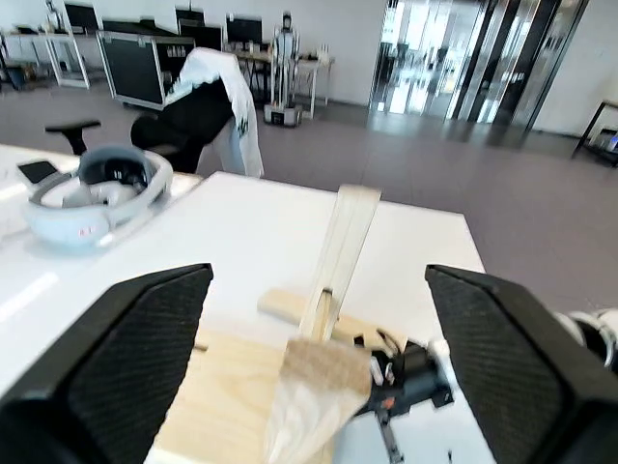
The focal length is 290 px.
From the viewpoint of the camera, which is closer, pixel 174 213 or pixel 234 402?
pixel 234 402

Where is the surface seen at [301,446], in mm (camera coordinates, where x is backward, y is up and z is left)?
(-191, -126, 9)

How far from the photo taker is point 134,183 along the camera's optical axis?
675 millimetres

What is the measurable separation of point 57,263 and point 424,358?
0.581 m

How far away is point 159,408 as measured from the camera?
0.221 ft

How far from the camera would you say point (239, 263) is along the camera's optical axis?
20.71 inches

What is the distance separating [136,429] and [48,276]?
557mm

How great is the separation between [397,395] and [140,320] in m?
0.261

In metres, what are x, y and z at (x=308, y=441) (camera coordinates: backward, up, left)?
(-0.191, -0.122, 0.005)

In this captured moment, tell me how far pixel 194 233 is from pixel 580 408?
621mm

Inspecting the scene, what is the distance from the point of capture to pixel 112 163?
2.217ft

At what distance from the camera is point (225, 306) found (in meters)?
0.439

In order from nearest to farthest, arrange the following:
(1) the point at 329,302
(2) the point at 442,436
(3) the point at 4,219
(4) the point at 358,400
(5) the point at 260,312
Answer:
(4) the point at 358,400 < (1) the point at 329,302 < (2) the point at 442,436 < (5) the point at 260,312 < (3) the point at 4,219

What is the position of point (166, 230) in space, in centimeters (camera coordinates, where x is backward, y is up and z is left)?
(-58.9, 4.6, 30.0)

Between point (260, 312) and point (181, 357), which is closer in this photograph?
point (181, 357)

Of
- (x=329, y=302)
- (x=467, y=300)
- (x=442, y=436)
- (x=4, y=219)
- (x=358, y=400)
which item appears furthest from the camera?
(x=4, y=219)

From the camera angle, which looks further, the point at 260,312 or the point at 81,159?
the point at 81,159

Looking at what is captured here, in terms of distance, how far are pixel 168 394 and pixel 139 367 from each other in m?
0.014

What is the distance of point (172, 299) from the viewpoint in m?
0.075

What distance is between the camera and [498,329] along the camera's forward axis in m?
0.061

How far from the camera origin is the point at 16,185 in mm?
677

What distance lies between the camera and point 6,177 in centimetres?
70.3

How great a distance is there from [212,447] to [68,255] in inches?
17.42
